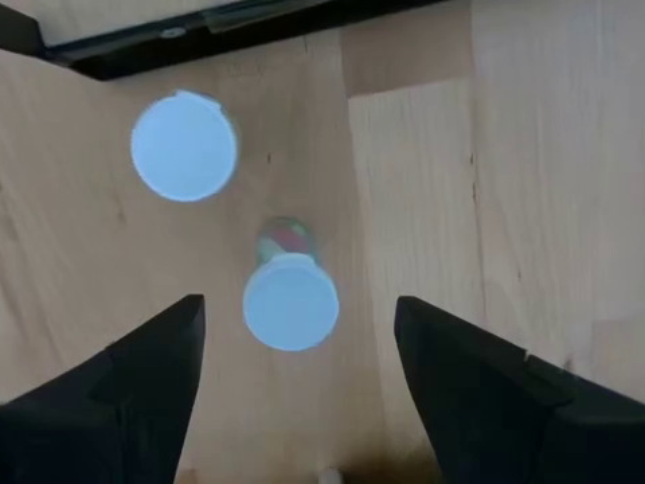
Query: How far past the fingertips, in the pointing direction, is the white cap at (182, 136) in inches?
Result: 0.4 in.
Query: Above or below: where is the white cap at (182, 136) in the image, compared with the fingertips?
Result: Above.
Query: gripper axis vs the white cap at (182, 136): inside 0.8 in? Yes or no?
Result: No.
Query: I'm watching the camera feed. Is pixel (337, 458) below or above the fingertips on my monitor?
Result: Below.
